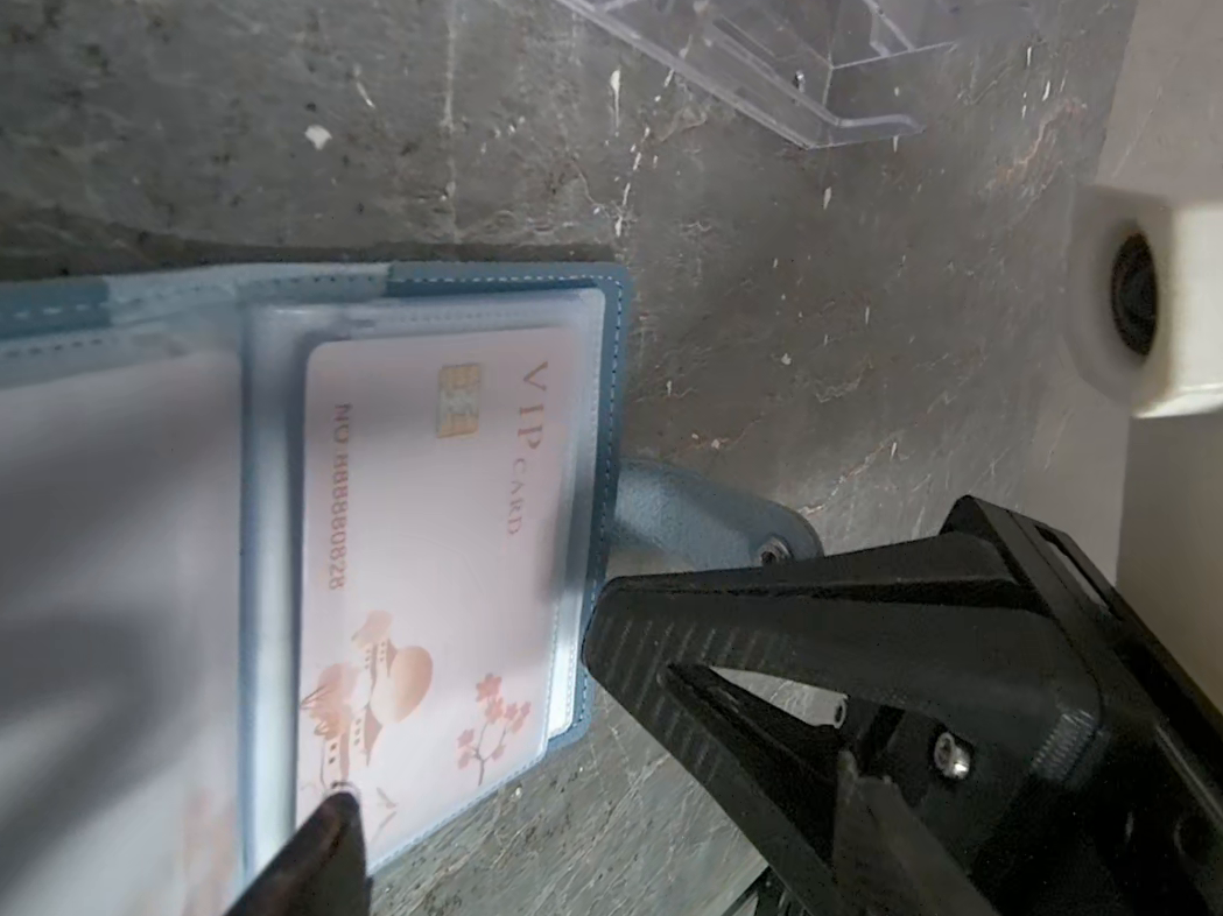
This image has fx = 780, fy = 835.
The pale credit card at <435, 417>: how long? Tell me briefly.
Somewhere around 8.8 cm.
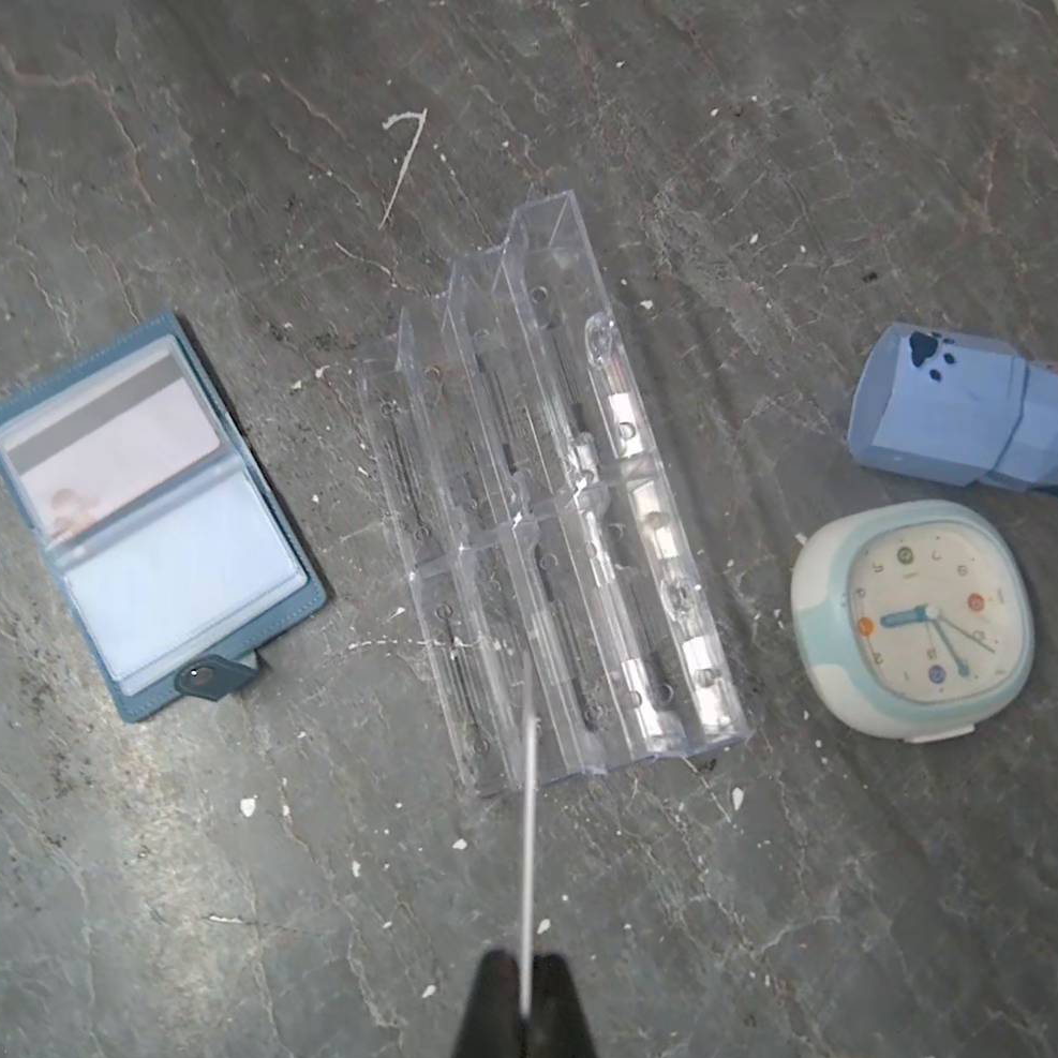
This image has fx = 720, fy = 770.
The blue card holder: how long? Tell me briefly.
Somewhere around 17.0 cm.
